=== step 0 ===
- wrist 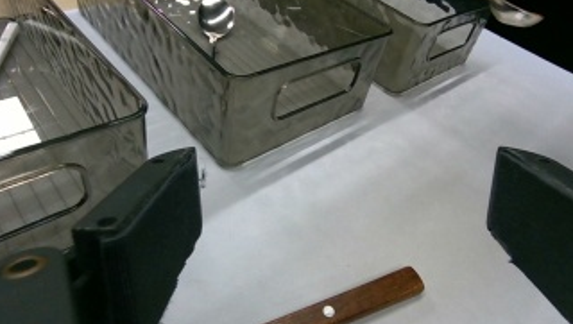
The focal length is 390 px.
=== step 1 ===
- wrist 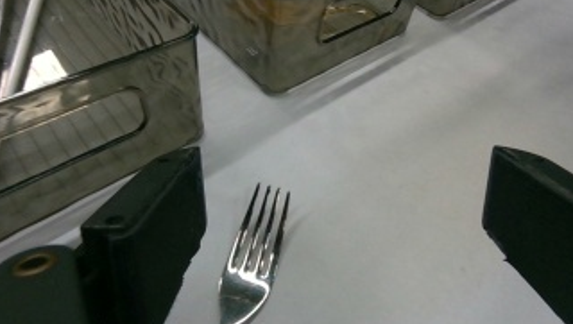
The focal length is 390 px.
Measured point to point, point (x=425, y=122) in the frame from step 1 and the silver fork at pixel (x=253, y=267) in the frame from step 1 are 15.3 centimetres apart.
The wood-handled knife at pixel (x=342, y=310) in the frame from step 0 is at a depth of 20.0 centimetres.
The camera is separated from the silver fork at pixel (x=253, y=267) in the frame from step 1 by 19.3 centimetres.
